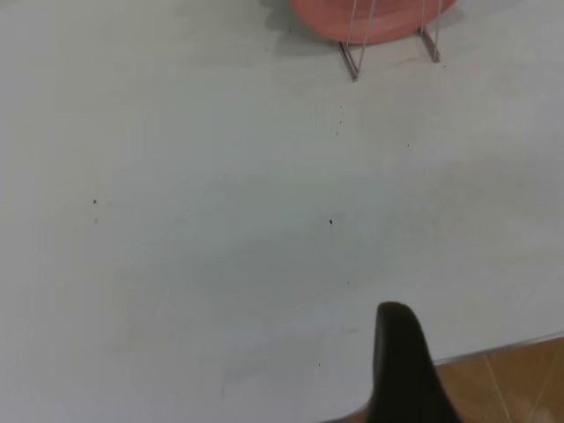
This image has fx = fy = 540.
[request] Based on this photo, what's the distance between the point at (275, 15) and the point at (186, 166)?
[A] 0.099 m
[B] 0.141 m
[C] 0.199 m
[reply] C
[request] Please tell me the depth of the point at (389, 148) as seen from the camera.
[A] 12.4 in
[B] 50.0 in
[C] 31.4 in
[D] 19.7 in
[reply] D
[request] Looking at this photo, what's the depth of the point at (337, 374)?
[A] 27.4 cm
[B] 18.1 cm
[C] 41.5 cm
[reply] C
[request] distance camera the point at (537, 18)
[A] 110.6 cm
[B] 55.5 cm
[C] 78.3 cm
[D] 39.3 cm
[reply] B
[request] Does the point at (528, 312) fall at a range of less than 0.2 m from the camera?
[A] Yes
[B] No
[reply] B
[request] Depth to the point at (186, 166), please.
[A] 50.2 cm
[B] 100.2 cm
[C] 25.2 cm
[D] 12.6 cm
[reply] A
